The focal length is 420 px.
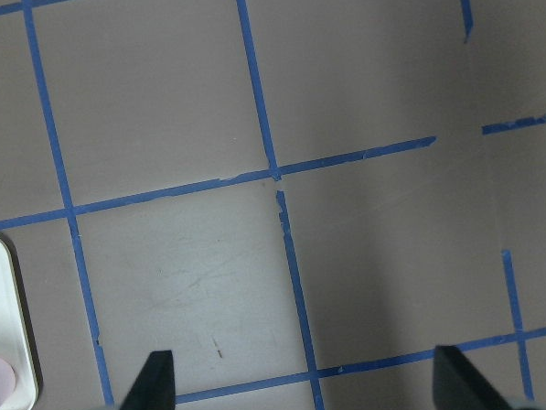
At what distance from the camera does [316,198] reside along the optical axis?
485 mm

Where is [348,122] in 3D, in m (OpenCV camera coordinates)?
(0.086, -0.094, 0.481)

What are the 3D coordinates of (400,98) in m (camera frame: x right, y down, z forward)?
(0.143, -0.120, 0.480)

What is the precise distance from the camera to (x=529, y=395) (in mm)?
494

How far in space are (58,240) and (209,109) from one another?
231 mm

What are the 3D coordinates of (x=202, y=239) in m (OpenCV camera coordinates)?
(-0.081, 0.040, 0.488)

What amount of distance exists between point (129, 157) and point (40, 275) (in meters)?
0.17

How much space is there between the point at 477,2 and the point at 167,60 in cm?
35.4

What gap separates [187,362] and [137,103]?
1.001 feet

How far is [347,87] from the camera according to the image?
479mm

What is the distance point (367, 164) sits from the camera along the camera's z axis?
1.586 feet

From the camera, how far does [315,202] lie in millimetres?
486

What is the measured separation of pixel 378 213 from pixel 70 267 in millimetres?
360

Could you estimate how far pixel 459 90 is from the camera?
0.48 metres

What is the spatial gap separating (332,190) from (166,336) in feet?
0.84

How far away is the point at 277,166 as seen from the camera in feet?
1.59

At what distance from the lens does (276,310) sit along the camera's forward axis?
1.613 ft

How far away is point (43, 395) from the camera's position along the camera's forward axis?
49.7 centimetres
